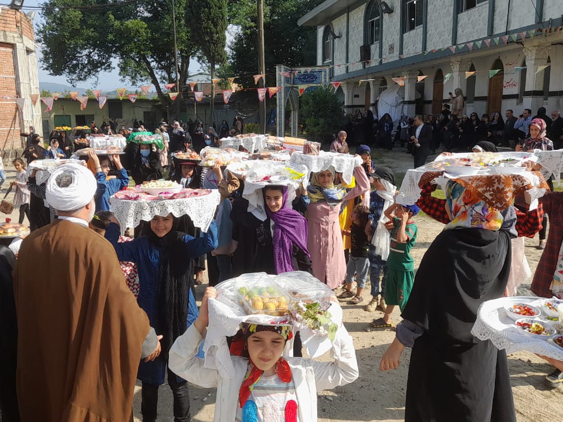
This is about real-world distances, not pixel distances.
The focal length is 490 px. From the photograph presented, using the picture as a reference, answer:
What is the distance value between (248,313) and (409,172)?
178cm

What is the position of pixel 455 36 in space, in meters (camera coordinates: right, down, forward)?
(6.21, -6.27, 17.79)

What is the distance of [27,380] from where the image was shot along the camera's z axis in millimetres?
2475

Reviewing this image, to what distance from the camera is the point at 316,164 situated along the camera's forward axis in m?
5.69

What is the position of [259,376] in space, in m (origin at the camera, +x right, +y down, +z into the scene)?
(-0.11, 0.79, 2.32)

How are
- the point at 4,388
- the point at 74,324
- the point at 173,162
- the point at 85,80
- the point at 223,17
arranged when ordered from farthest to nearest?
the point at 85,80
the point at 223,17
the point at 173,162
the point at 4,388
the point at 74,324

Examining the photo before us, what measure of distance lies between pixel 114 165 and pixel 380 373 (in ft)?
15.8

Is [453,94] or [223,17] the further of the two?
[223,17]

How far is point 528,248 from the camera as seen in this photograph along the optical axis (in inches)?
318

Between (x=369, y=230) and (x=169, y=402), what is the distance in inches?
113

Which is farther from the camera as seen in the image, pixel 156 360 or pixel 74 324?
pixel 156 360

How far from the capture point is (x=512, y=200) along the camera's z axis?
9.32 ft

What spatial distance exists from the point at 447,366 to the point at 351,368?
0.66m

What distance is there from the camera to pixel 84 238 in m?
2.36

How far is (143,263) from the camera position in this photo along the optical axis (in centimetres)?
332

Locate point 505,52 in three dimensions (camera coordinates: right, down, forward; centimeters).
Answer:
(722, -511, 1609)

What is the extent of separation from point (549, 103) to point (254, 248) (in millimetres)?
13341

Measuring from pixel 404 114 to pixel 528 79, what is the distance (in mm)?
7738

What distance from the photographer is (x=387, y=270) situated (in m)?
5.40

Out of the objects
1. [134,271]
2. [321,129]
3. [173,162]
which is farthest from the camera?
[321,129]

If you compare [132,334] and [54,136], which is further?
[54,136]

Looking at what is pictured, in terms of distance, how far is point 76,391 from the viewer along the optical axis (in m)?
2.33

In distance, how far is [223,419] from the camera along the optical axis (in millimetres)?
2284
